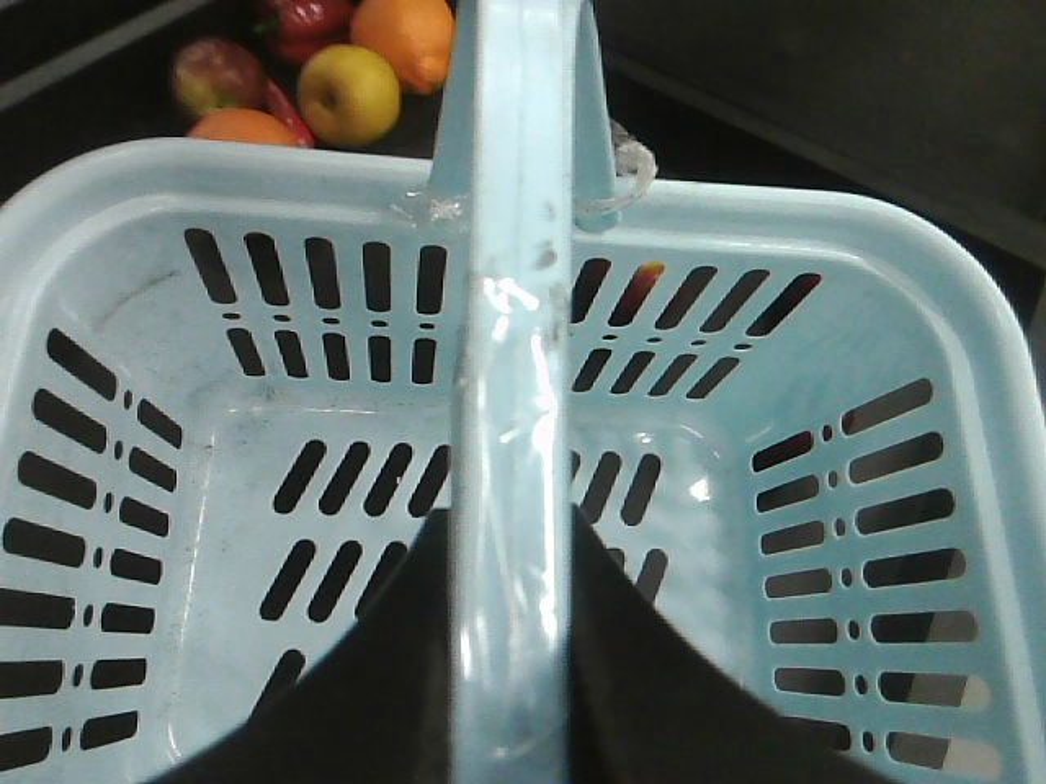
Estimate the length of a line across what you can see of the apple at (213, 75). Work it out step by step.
Real span ≈ 7.0 cm
Edge pixels: (172, 82), (263, 67)
Span in pixels = √((263 − 172)² + (82 − 67)²) = 92 px
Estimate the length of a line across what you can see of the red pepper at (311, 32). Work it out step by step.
Real span ≈ 7.7 cm
Edge pixels: (259, 32), (347, 32)
Span in pixels = 347 − 259 = 88 px
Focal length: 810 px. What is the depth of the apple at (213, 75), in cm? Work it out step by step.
Distance from the camera = focal length × real span / span in pixels = 810 × 7.0 / 92 = 61.6 cm
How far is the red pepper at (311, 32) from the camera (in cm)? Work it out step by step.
Distance from the camera = focal length × real span / span in pixels = 810 × 7.7 / 88 = 70.9 cm
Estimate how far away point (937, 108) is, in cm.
65.8
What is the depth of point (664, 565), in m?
0.323
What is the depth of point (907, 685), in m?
0.237
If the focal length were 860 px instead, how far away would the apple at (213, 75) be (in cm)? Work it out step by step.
Distance from the camera = focal length × real span / span in pixels = 860 × 7.0 / 92 = 65.4 cm
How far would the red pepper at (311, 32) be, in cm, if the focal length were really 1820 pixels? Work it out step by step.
Distance from the camera = focal length × real span / span in pixels = 1820 × 7.7 / 88 = 159.2 cm
